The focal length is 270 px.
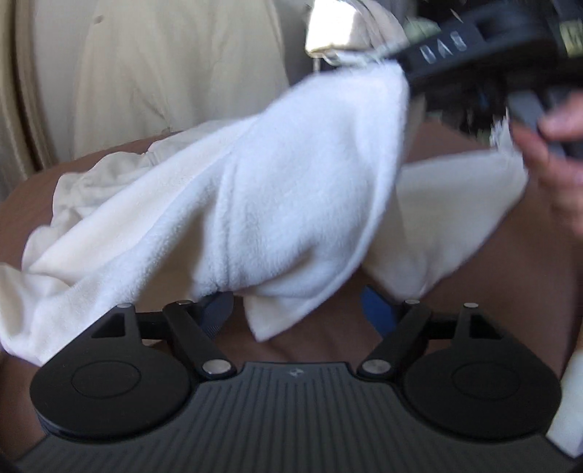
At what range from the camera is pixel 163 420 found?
0.138 ft

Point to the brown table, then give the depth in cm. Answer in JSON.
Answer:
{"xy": [510, 277], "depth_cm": 21.7}

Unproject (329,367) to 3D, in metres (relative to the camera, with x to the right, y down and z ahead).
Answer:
(0.008, 0.035, 0.064)

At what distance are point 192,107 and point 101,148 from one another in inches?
14.00

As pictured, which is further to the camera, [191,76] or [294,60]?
[294,60]

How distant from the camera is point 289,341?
0.575 feet

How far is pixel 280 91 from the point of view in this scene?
2.847 feet

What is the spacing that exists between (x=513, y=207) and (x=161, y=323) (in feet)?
1.516

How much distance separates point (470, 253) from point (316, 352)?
0.634 feet

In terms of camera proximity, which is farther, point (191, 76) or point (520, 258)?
point (191, 76)

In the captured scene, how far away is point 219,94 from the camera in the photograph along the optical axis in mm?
790

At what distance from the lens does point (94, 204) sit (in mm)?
298

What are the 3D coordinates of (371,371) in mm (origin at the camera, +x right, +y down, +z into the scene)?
(19, 35, 61)

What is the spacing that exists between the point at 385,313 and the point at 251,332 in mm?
105

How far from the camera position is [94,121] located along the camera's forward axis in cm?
68.1

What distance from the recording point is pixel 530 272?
0.720 feet

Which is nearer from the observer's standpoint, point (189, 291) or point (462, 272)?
point (189, 291)

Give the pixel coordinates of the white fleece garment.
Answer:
(277, 204)

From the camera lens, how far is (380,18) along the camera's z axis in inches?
30.45
